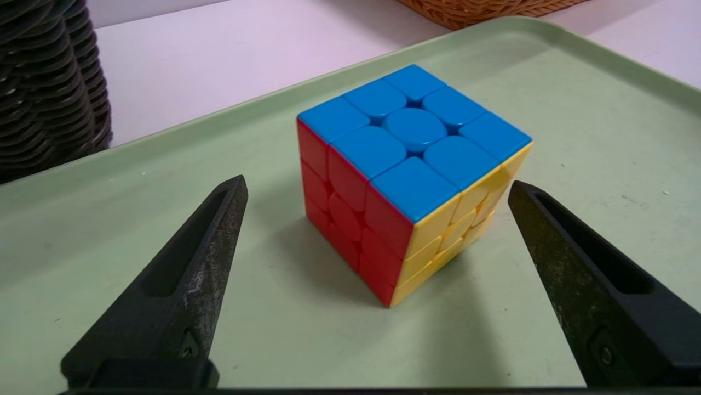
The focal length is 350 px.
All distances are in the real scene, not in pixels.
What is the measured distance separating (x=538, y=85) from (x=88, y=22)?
0.813 feet

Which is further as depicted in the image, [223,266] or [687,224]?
[687,224]

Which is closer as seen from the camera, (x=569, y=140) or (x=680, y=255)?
(x=680, y=255)

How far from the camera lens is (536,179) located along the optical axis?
17.9 centimetres

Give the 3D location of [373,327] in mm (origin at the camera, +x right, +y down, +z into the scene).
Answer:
(8, 46, 128)

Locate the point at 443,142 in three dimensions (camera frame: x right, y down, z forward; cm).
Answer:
(2.9, -1.7, 10.8)

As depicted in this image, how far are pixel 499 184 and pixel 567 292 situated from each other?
38 mm

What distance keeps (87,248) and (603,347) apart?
0.574 ft

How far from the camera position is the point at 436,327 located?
0.421 feet

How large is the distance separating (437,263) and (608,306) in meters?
0.063

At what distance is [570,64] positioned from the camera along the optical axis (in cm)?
25.5

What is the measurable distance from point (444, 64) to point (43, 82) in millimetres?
221

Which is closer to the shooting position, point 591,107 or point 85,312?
point 85,312

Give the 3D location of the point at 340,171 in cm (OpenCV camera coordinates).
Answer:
(-0.3, -0.9, 10.7)

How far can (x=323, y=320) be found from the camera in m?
0.128

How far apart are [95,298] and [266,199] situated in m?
0.075

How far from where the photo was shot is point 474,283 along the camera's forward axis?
0.461 ft

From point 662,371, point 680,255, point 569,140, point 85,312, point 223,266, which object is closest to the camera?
point 662,371

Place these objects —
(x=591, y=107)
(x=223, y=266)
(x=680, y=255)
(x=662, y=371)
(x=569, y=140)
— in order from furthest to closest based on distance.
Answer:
(x=591, y=107), (x=569, y=140), (x=680, y=255), (x=223, y=266), (x=662, y=371)

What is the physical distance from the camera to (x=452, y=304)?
0.134 metres

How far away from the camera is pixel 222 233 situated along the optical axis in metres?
0.097

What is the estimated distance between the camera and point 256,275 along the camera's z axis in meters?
0.138

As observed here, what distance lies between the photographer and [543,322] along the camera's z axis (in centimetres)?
13.1
